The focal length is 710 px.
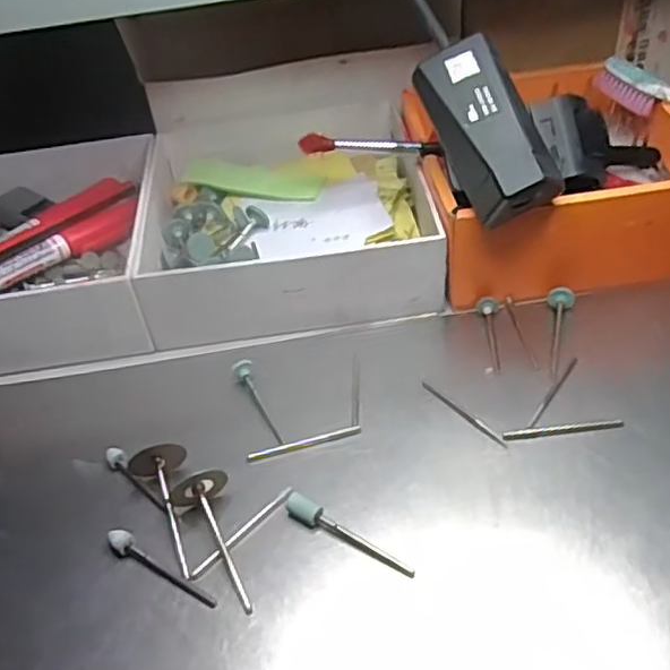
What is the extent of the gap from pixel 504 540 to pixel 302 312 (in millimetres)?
129

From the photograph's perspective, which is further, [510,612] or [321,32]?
[321,32]

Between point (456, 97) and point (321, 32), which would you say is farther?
point (321, 32)

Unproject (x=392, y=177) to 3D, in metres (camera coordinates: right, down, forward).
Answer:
(0.029, -0.081, 0.361)

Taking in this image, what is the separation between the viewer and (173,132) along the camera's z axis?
0.386 m

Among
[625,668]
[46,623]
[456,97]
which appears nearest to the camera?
[625,668]

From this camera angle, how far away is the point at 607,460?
0.248 meters

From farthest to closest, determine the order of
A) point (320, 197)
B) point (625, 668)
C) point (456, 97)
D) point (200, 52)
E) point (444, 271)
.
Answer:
point (200, 52)
point (320, 197)
point (444, 271)
point (456, 97)
point (625, 668)

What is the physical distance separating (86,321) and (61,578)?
0.564 ft

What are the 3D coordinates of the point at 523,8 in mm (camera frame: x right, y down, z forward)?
(96, -166, 360)

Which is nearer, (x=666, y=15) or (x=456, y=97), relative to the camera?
(x=456, y=97)

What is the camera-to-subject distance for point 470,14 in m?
0.368

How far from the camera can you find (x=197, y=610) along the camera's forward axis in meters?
0.221

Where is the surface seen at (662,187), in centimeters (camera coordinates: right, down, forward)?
(13.2, -5.9, 28.4)

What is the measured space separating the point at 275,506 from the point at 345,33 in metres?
0.343

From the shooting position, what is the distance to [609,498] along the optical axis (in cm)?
23.6

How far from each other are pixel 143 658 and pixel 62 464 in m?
0.089

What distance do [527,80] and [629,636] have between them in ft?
0.894

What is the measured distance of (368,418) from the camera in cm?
27.3

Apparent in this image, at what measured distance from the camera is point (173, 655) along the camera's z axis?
0.212m

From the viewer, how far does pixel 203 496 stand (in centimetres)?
23.9

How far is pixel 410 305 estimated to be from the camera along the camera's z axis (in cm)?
30.8
